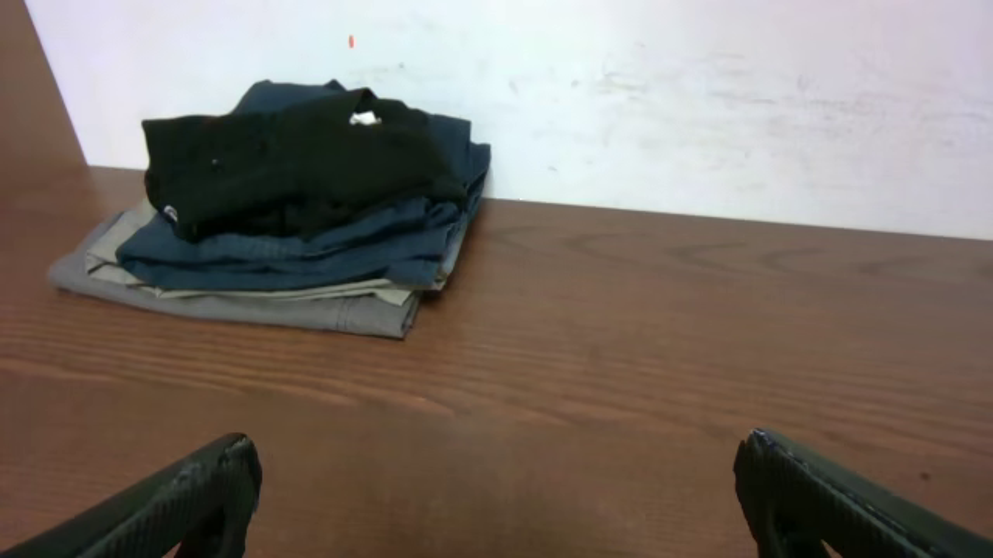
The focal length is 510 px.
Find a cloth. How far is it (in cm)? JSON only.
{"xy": [360, 315], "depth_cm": 36.5}
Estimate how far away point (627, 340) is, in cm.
39.3
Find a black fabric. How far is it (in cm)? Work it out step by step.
Location: (281, 172)
Edges: (146, 191), (436, 147)
Size in pixels = √((436 − 146)² + (191 − 147)²) = 293 px
Real size ≈ 21.9 cm
Distance from the camera = focal length × real size / size in pixels = 510 × 21.9 / 293 = 38.1 cm
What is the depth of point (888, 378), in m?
0.38
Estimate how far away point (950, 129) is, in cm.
53.5
